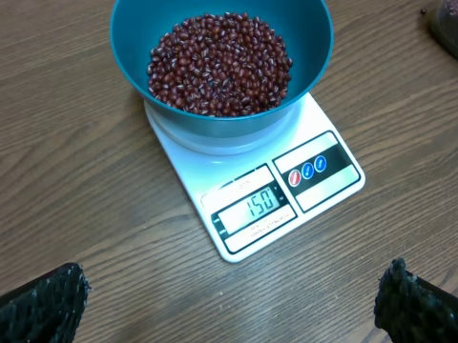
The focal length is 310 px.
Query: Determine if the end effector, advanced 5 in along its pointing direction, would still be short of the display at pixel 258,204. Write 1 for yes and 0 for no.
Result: 1
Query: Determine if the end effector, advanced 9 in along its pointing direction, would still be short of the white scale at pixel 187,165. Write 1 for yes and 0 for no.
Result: 0
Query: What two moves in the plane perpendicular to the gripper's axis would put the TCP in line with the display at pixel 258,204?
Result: 1.8 cm right; 7.0 cm down.
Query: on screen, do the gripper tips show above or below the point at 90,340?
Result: Above.
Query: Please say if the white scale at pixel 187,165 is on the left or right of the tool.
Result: Left.
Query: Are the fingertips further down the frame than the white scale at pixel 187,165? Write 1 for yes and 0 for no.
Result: 1.
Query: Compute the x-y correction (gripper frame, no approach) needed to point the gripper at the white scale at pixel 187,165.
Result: 4.4 cm left; 4.2 cm down.
